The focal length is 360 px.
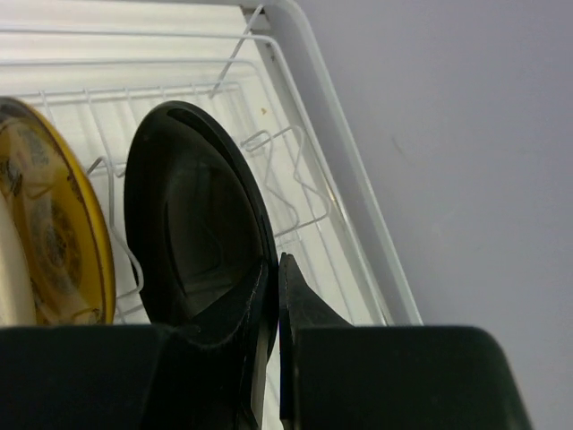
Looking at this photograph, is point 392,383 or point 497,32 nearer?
point 392,383

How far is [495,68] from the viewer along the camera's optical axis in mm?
295

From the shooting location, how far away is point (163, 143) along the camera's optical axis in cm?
18.9

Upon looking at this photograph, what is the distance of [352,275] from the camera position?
41.1cm

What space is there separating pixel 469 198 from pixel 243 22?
1.043 ft

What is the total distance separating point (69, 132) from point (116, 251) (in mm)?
103

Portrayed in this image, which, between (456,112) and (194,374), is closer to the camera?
(194,374)

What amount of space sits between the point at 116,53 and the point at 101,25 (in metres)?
0.028

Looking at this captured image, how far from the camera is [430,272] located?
408mm

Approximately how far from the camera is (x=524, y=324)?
1.139 feet

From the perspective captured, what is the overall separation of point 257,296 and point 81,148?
0.831ft

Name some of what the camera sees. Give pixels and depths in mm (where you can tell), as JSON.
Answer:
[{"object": "yellow plate", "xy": [67, 243]}, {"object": "round black plate", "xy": [198, 233], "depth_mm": 191}]

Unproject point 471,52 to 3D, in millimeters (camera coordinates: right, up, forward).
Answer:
(159, 144, 305)

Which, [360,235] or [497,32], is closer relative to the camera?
[497,32]

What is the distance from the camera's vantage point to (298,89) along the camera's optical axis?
1.484 ft

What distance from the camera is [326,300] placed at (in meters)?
0.381

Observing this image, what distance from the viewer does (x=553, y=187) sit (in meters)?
0.292

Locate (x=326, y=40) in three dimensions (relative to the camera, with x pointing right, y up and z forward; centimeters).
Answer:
(4.5, 20.7, 41.2)
